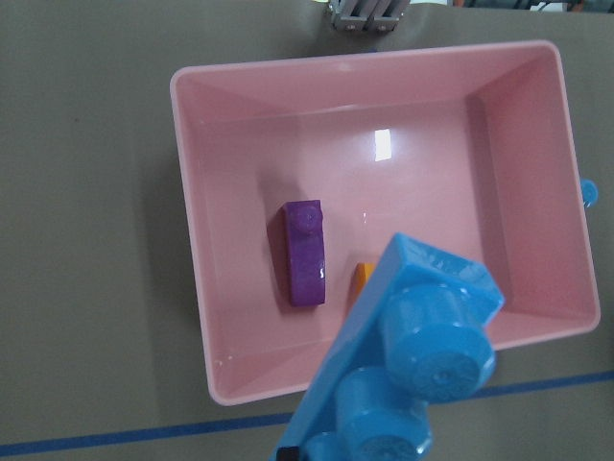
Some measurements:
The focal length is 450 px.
<question>Quick one: depth of pixel 507,147? Roughly is fine.</question>
<answer>approx. 43 centimetres</answer>
<question>How far off is pixel 266,251 from whoever took this picture? Roughly is fine.</question>
<answer>approx. 42 centimetres</answer>
<question>Length of the straight line joining pixel 522,47 and pixel 266,251? Roughly is fine.</question>
<answer>approx. 28 centimetres</answer>
<question>I'd like to know which is nearer the camera: pixel 522,47 or pixel 327,22.</question>
<answer>pixel 522,47</answer>
